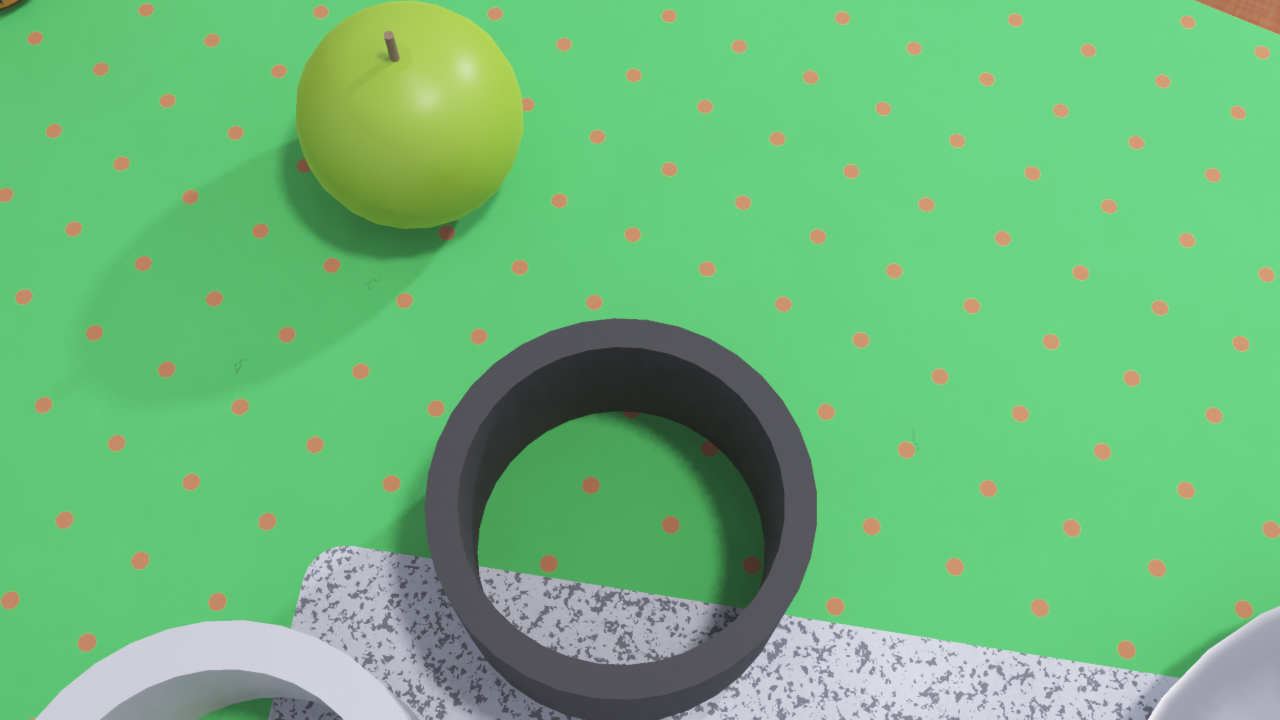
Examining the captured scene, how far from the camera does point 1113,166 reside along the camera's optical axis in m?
0.41

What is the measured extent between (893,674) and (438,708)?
4.59 inches

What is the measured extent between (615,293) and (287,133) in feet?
0.36

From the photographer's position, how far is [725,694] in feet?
1.15

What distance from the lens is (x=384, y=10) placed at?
361 millimetres

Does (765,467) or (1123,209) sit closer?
(765,467)

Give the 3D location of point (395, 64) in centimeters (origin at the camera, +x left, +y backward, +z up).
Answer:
(6.2, -34.9, 7.5)

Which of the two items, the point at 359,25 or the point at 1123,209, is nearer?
the point at 359,25

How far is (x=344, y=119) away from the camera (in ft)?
1.15

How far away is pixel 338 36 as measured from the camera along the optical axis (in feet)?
1.18

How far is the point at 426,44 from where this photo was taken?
353mm

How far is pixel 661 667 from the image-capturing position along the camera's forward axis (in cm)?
30.4

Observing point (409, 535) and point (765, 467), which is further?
point (409, 535)

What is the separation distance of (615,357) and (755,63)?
0.13 meters

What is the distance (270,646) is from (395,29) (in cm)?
15.8

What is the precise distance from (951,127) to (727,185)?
0.231ft

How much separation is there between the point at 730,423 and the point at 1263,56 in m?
0.21

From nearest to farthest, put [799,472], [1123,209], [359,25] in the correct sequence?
1. [799,472]
2. [359,25]
3. [1123,209]

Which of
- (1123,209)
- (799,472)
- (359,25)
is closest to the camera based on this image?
(799,472)

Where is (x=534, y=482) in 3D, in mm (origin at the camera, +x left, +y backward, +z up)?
(28, -369, -33)

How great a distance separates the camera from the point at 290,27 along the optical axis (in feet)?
1.38

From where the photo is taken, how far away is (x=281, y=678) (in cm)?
30.2

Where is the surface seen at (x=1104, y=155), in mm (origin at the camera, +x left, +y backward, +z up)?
(-138, -408, 61)
